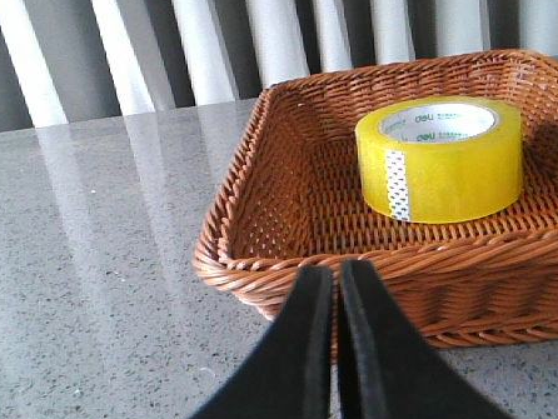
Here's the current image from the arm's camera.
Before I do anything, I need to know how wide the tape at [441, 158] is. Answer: approximately 0.105 m
